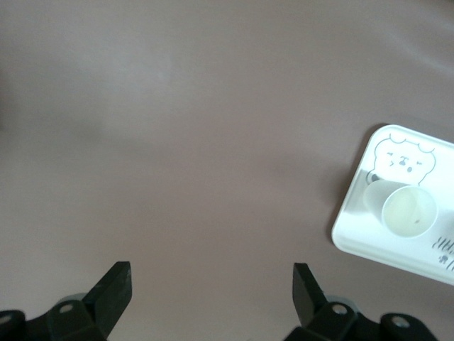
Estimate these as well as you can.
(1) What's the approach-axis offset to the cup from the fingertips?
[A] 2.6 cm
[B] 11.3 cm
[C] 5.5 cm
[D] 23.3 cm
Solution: D
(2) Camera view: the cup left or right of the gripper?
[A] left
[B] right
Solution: B
